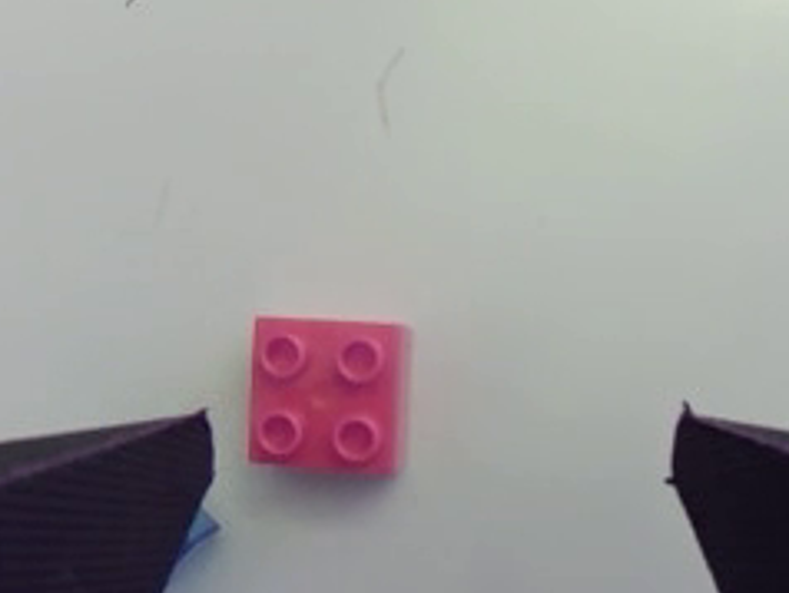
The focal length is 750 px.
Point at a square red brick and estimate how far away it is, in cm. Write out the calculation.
Position in the image: (326, 362)
Edges: (253, 392), (402, 399)
Size in the image = sqrt((402 - 253)^2 + (399 - 392)^2) = 149 px
Physical size ≈ 3.2 cm
Distance from the camera = focal length * physical size / size in the image = 750 * 3.2 / 149 = 16.1 cm
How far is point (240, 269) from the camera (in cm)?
17.6
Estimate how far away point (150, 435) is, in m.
0.092
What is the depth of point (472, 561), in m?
0.161
